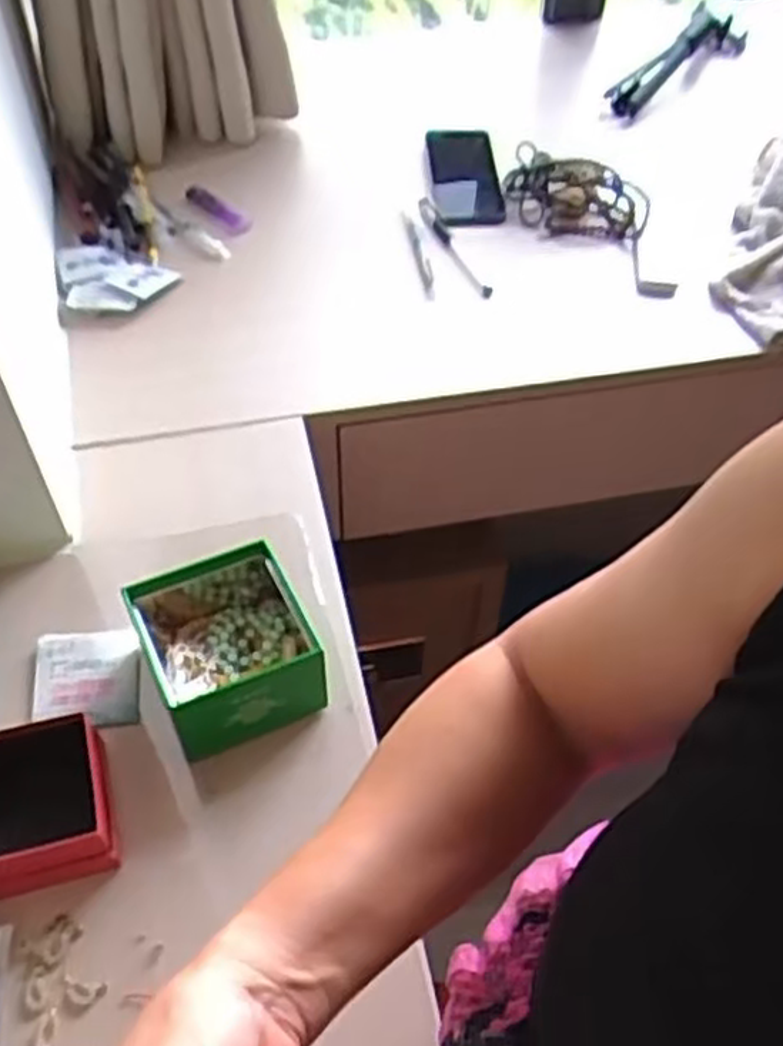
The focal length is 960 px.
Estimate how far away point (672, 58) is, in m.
1.067
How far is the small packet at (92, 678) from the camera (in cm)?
66.2
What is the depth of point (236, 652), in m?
0.611
